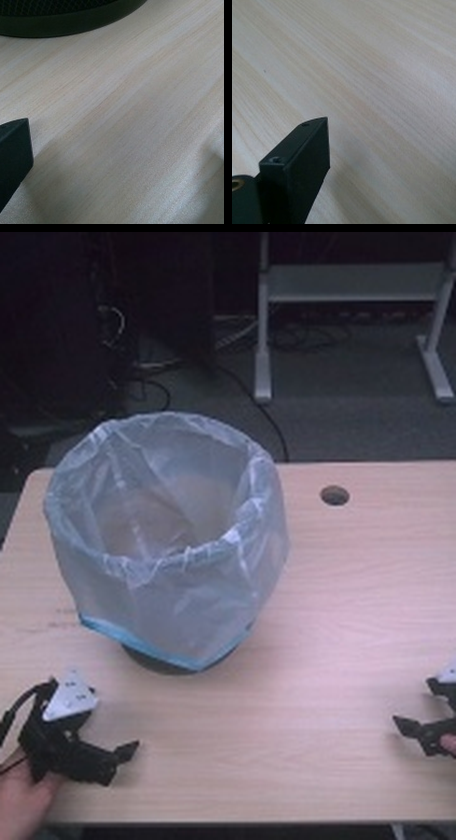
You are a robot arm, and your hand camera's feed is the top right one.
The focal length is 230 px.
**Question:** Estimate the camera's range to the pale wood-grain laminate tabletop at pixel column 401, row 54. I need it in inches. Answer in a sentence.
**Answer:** Measured from the camera, the pale wood-grain laminate tabletop at pixel column 401, row 54 is 5.2 in away.

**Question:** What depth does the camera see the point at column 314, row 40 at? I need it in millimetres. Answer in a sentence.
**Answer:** The range from the camera to the point at column 314, row 40 is 149 mm.

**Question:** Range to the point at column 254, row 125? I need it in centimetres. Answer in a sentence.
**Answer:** The camera is separated from the point at column 254, row 125 by 13.2 cm.

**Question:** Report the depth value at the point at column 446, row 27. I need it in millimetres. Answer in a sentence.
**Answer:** Along the camera's viewing axis, the point at column 446, row 27 is 133 mm out.

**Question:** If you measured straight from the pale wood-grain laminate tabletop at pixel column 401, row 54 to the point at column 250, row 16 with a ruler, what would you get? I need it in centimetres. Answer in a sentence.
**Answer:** The Euclidean distance from the pale wood-grain laminate tabletop at pixel column 401, row 54 to the point at column 250, row 16 measures 10.5 cm.

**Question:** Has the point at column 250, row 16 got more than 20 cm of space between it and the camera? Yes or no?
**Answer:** no

